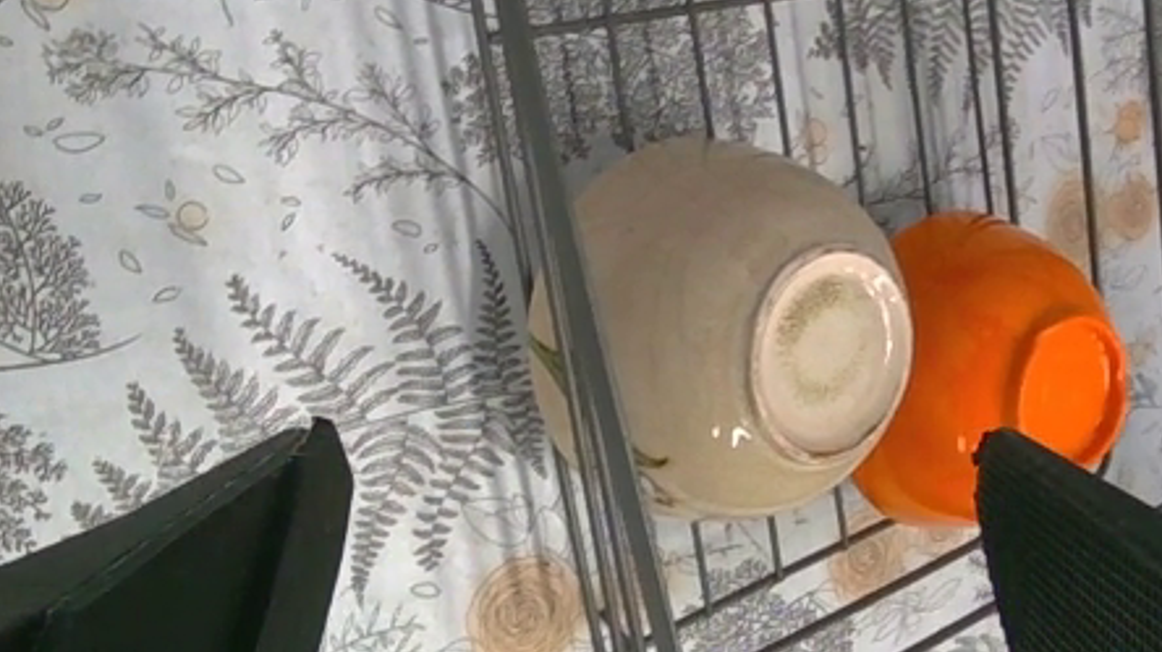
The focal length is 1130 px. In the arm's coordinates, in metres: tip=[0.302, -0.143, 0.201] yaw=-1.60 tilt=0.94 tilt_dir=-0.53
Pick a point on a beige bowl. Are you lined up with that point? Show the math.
Beige bowl: at (721, 326)
Going straight down, the gripper lands at: (275, 315)
Offset right in the image ~ 0.090 m
Offset up in the image ~ 0.000 m
Image right, in the arm's axes = (cos(yaw), sin(yaw)) = (cos(-1.60), sin(-1.60)) = (-0.029, -1.000)
Image up, in the arm's axes = (-sin(yaw), cos(yaw)) = (1.000, -0.029)
Move = offset right * image right + offset up * image up = 0.090 * (-0.029, -1.000) + 0.000 * (1.000, -0.029) = (-0.003, -0.090) m
New position = tip + move = (0.302, -0.143) + (-0.003, -0.090) = (0.299, -0.233) m
Distance to move = sqrt((-0.003)**2 + (-0.090)**2) = 0.090 m
Lined up (within 0.02 m)? 0.090 >= 0.02, so no
